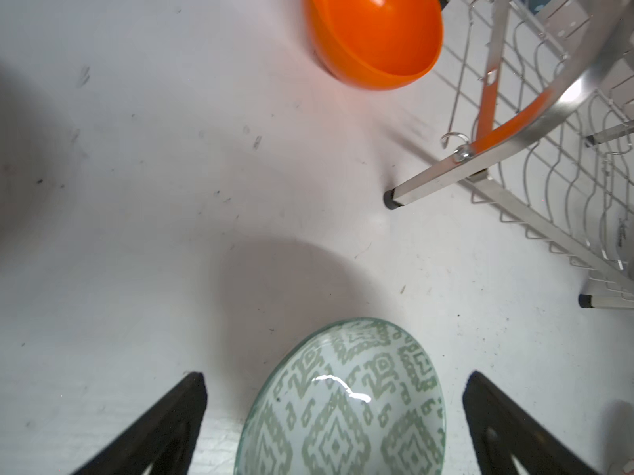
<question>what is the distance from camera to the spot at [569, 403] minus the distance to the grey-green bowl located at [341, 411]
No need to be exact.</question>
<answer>0.10 m</answer>
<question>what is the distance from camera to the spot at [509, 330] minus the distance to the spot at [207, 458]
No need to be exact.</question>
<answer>0.10 m</answer>
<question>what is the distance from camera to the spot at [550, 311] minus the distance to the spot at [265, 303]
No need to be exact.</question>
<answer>0.11 m</answer>
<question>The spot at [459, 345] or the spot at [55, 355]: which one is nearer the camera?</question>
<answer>the spot at [55, 355]</answer>
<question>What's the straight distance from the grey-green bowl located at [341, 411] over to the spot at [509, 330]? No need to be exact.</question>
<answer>0.20 m</answer>
